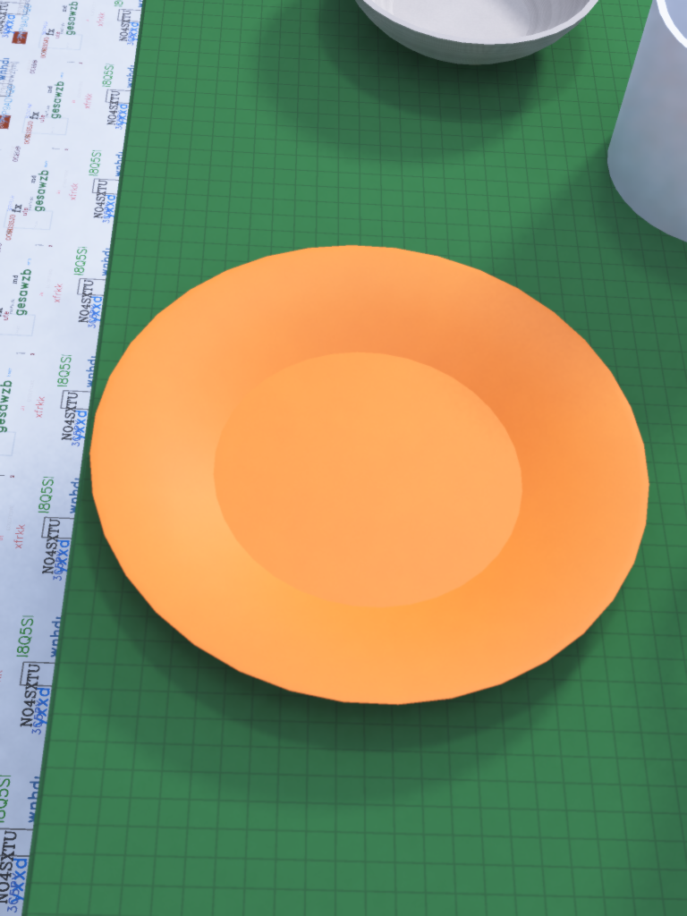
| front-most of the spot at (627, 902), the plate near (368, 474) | The spot at (627, 902) |
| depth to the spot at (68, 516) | 1440 mm |
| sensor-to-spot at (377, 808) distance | 419 mm |
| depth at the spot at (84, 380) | 1542 mm |
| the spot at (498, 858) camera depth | 413 mm |
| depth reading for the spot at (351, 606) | 453 mm |
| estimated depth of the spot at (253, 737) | 429 mm |
